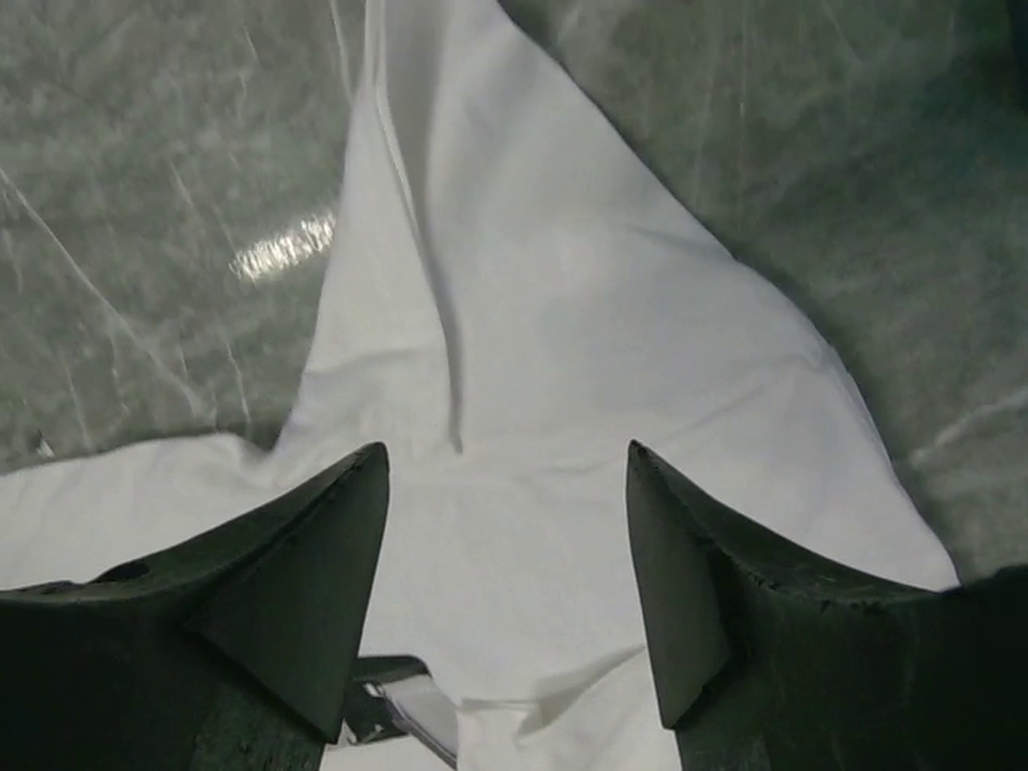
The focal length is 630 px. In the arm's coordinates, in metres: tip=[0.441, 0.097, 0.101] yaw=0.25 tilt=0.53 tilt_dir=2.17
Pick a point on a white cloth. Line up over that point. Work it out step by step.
White cloth: at (530, 314)
Going straight down, the gripper lands at: (561, 346)
Error right in the picture ~ -0.011 m
Error up in the picture ~ 0.012 m
Picture right, in the arm's axes = (cos(yaw), sin(yaw)) = (cos(0.25), sin(0.25)) = (0.969, 0.247)
Picture up, in the arm's axes = (-sin(yaw), cos(yaw)) = (-0.247, 0.969)
Move = error right * picture right + error up * picture up = -0.011 * (0.969, 0.247) + 0.012 * (-0.247, 0.969) = (-0.014, 0.009) m
Goal = tip + move = (0.441, 0.097) + (-0.014, 0.009) = (0.427, 0.106) m
Length of the move = sqrt((-0.014)**2 + 0.009**2) = 0.017 m
Lined up already (within 0.02 m)? 0.017 < 0.02, so yes
